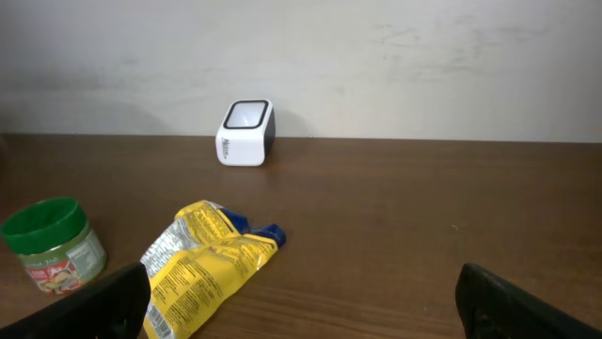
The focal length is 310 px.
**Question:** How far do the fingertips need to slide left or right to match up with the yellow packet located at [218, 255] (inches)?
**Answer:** left: 3.4in

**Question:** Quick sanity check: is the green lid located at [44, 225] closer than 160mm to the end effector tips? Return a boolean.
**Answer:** false

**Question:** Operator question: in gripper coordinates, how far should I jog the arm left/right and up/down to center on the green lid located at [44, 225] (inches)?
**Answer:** left: 10.1in; down: 4.2in

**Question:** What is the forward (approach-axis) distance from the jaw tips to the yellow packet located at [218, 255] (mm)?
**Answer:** ~182mm

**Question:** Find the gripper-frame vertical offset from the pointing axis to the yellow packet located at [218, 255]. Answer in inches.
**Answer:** down: 5.8in

